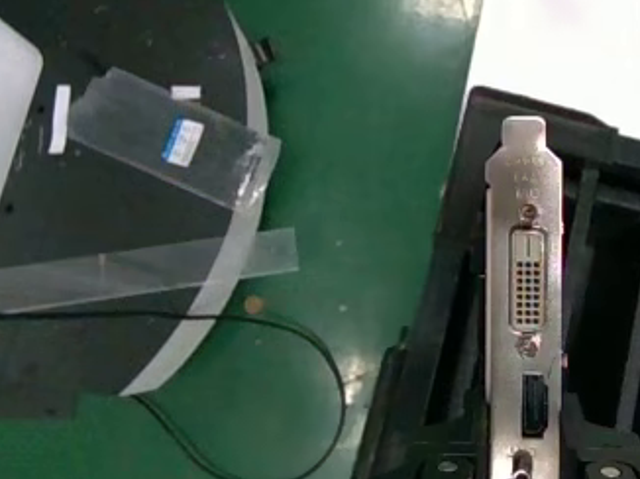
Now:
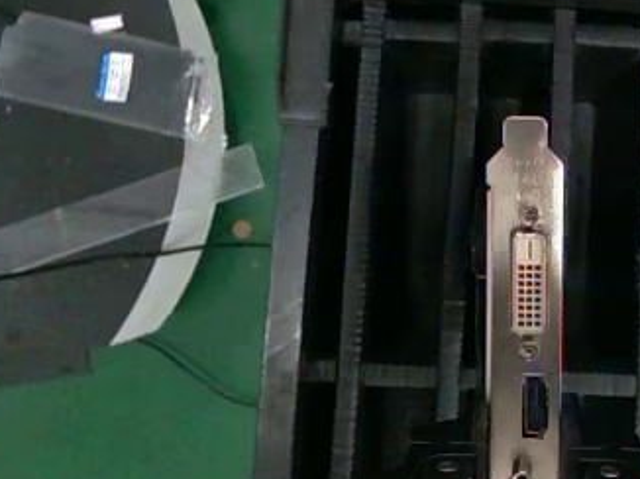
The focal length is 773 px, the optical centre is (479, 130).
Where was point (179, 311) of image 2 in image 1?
[179, 374]
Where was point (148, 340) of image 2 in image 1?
[141, 398]
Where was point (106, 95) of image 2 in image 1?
[171, 157]
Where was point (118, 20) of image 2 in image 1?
[197, 91]
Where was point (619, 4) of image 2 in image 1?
out of view
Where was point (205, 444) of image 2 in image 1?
out of view
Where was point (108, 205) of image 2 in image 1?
[149, 260]
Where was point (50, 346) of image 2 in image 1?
[61, 386]
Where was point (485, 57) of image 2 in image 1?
[596, 215]
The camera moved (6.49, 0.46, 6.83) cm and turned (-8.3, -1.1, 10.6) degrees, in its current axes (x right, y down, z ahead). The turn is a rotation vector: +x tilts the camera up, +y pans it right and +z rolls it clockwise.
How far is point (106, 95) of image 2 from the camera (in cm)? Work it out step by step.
Match in image 1: (171, 157)
Lens distortion: small
Without the rotation = (171, 157) rotated by (8.3, 1.1, -10.6) degrees = (188, 100)
Shift in x = 188 - 106 = 82 px
Pixels from centre = 188 - 479 = -291 px
Depth = (focal length * move right - pixels from centre * move ahead) / shift = (773 * 6.49 - (-291) * 6.83) / 82 = (5016.77 - (-1987.53)) / 82 = 7004.3 / 82 = 85.4 cm
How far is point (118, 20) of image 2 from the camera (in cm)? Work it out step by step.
Match in image 1: (197, 91)
Lens distortion: small
Without the rotation = (197, 91) rotated by (8.3, 1.1, -10.6) degrees = (197, 30)
Shift in x = 197 - 118 = 79 px
Pixels from centre = 197 - 479 = -282 px
Depth = (focal length * move right - pixels from centre * move ahead) / shift = (773 * 6.49 - (-282) * 6.83) / 79 = (5016.77 - (-1926.06)) / 79 = 6942.83 / 79 = 87.9 cm
